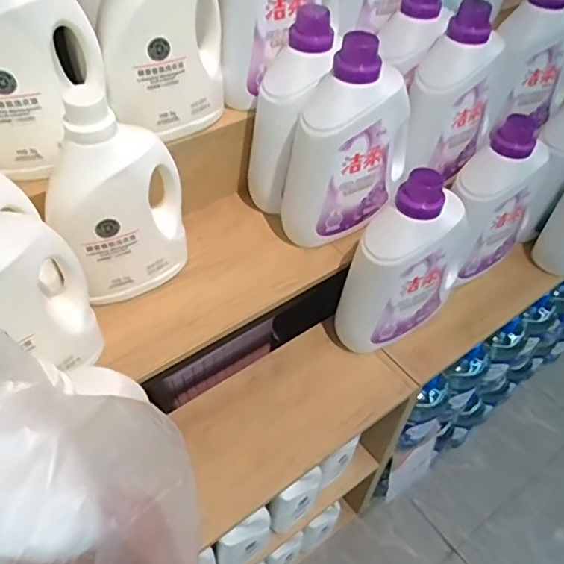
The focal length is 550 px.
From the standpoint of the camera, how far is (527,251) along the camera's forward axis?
1.140 metres

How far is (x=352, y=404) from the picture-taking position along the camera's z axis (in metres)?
0.907

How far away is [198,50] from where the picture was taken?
0.809 metres

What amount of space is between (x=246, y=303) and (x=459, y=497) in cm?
102.9

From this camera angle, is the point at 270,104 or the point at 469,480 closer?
the point at 270,104

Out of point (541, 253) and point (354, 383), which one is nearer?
point (354, 383)

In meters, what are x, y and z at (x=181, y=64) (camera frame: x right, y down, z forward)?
(-0.146, -0.316, 0.792)

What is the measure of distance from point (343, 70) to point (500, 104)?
43.2 centimetres

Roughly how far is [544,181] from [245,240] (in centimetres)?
56.2

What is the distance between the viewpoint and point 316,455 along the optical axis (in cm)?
87.1

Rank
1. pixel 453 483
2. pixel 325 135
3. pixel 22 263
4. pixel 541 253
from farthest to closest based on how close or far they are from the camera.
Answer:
1. pixel 453 483
2. pixel 541 253
3. pixel 325 135
4. pixel 22 263

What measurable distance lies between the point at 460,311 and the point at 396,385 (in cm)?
19.5

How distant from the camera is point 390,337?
92.9 cm

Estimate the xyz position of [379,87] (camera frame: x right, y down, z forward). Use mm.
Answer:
(134, -267, 750)

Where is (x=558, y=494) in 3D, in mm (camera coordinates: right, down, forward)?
(780, 601, 1537)

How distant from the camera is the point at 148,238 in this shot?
78.6cm

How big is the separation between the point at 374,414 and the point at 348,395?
52 mm

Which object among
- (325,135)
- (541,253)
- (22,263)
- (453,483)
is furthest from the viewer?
(453,483)

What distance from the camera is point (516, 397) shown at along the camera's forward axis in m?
1.714

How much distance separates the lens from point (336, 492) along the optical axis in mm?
1105

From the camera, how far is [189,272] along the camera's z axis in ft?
2.882

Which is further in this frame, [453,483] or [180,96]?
[453,483]

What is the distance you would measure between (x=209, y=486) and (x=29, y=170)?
1.716 feet
